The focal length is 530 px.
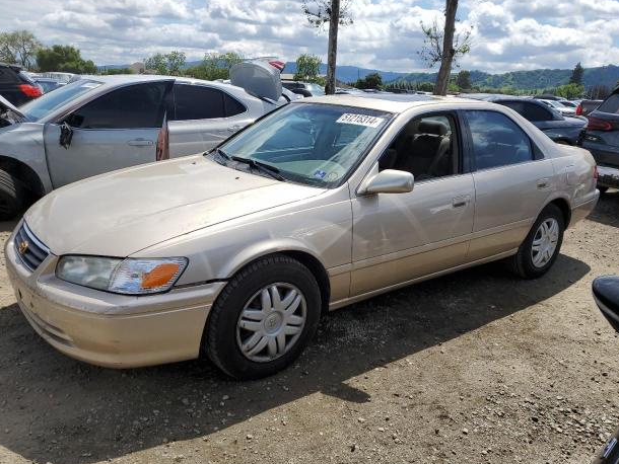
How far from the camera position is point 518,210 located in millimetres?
4268

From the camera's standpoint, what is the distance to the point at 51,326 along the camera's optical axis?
2.71 meters

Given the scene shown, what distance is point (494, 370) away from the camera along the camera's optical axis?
3.32 m

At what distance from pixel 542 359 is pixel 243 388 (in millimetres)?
1968

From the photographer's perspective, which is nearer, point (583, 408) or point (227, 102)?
point (583, 408)

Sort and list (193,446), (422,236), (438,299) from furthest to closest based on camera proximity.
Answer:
(438,299) → (422,236) → (193,446)

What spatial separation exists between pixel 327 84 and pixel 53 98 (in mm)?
9096

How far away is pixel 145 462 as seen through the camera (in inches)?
94.3

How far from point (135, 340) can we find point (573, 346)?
290cm

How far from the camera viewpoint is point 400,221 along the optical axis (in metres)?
3.44

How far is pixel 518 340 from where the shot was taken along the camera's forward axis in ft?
12.2

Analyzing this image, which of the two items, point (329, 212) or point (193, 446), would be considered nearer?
point (193, 446)

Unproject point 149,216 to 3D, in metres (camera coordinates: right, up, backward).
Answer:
(-0.85, 0.08, -2.84)

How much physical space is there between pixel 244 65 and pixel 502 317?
4760 mm

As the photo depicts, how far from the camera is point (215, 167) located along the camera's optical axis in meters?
3.66

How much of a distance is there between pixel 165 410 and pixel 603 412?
2.39 meters

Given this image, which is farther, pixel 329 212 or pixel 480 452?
pixel 329 212

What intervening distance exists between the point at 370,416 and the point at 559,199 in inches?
114

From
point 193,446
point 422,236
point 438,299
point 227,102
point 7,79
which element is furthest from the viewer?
point 7,79

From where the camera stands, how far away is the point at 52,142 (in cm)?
549

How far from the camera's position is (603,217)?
291 inches

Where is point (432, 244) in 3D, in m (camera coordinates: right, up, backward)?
(0.86, -0.09, -3.71)

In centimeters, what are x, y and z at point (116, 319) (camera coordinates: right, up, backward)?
(-90, -41, -248)
